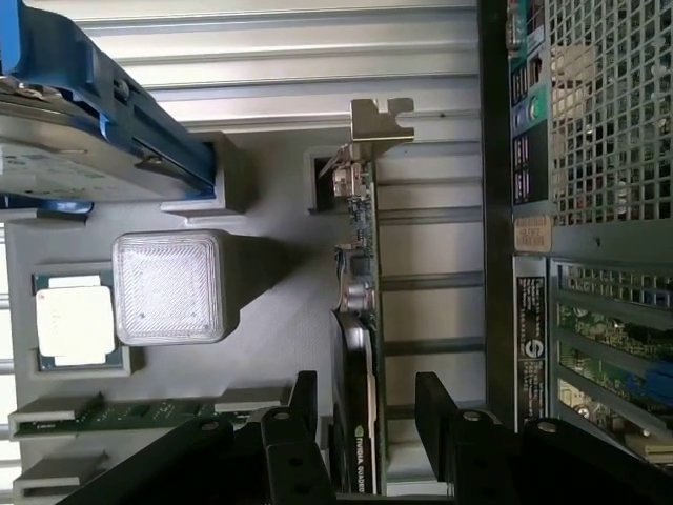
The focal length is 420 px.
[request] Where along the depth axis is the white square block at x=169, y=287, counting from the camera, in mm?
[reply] 101 mm.
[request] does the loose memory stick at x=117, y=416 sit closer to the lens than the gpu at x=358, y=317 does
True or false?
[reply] False.
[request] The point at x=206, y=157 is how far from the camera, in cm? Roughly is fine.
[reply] 19 cm.
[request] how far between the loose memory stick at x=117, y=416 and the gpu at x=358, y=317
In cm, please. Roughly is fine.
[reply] 15 cm.
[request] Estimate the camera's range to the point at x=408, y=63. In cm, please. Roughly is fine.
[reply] 24 cm.
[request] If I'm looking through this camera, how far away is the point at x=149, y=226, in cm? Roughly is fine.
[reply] 24 cm.
